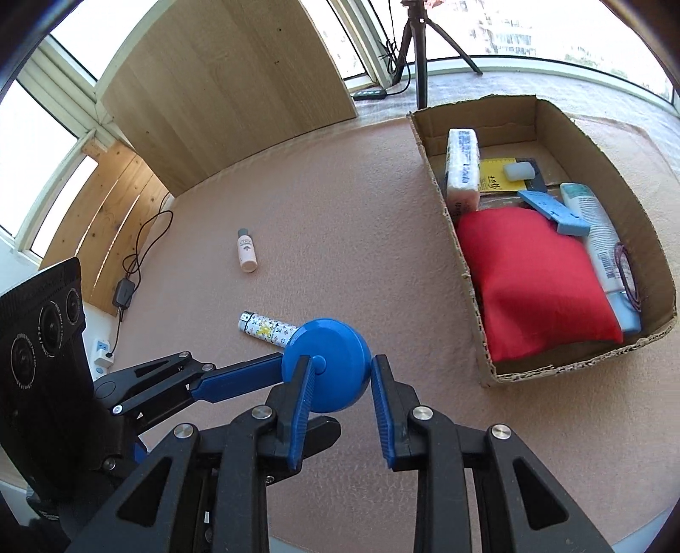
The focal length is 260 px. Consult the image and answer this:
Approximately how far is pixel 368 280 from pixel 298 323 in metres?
0.078

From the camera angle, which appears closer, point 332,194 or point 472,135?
point 472,135

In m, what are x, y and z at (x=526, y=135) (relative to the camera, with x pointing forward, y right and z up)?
(0.208, 0.218, 0.188)

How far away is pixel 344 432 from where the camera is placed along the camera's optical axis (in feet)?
0.627

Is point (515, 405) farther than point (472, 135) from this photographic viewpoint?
No

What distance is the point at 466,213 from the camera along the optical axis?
0.592ft

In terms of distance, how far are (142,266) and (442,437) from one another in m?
0.713

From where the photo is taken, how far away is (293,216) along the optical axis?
32.1cm

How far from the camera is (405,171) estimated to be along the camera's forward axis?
274 mm

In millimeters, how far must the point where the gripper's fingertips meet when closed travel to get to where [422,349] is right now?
89

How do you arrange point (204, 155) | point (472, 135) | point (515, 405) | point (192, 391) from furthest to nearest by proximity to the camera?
1. point (204, 155)
2. point (472, 135)
3. point (515, 405)
4. point (192, 391)

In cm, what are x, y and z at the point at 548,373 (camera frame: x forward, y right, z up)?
(9.6, 10.3, -3.9)

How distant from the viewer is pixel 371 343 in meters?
0.214

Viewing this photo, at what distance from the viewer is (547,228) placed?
0.457 feet

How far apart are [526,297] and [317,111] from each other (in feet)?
1.429

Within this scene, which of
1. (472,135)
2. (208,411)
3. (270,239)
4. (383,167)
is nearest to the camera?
(472,135)

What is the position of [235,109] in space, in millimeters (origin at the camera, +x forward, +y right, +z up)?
(379, -202, 356)

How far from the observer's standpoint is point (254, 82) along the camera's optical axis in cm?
32.9

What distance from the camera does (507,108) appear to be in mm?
188

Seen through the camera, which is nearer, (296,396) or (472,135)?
(296,396)

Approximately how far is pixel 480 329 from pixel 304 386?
92mm

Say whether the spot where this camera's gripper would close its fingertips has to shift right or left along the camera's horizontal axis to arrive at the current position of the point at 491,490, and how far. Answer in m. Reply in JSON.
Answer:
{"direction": "right", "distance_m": 0.038}

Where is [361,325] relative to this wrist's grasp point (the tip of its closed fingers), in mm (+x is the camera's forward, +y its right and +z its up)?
(95, 17, 11)

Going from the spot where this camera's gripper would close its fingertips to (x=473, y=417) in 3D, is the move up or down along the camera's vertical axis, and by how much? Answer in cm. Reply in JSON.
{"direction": "down", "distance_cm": 5.1}

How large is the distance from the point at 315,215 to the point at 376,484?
0.933 ft

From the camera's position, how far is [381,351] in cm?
20.8

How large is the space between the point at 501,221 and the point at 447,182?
0.169 ft
